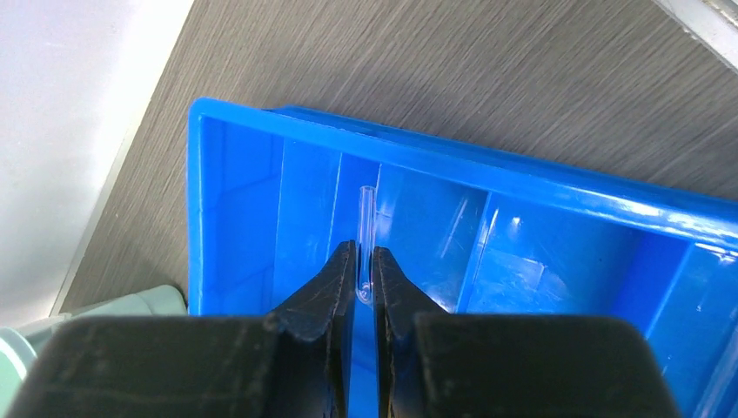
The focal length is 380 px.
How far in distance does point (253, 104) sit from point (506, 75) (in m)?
0.192

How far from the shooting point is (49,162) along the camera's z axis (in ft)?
1.145

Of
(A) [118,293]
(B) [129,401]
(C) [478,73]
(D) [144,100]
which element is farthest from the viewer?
(A) [118,293]

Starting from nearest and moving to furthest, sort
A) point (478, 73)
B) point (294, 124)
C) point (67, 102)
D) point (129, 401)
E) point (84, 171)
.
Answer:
point (129, 401), point (294, 124), point (478, 73), point (67, 102), point (84, 171)

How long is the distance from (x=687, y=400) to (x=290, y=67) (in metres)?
0.334

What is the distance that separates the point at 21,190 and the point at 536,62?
1.479ft

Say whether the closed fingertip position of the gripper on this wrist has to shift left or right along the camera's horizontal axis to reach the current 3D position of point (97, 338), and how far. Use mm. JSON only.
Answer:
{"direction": "left", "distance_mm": 21}

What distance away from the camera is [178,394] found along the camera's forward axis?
30 millimetres

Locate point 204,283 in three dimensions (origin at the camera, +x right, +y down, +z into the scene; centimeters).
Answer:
(-11.3, 5.0, 25.4)

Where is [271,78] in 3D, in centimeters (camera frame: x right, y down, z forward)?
(-7.6, -10.1, 28.9)

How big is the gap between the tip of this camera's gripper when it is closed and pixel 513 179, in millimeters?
68

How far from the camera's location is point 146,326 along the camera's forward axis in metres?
0.034

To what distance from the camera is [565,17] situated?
0.204 m

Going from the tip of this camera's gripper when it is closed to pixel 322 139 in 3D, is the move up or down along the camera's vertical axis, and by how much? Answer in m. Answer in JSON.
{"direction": "up", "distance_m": 0.051}

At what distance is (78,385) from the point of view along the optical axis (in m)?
0.030

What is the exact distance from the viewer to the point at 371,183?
0.887ft

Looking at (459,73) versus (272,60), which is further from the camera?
(272,60)

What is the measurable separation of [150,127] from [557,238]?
36.3 cm

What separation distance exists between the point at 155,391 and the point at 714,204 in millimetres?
247

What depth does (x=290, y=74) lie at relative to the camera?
0.282 m

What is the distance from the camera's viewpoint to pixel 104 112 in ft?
1.149

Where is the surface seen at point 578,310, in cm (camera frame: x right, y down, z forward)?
(12.9, 6.2, 23.3)

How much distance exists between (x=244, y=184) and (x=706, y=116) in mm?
270

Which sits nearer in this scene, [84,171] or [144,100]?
[144,100]

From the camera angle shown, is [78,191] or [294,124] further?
[78,191]

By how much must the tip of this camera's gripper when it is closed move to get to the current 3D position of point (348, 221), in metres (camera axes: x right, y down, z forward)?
(-0.014, -0.008, 0.138)

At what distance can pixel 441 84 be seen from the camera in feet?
0.783
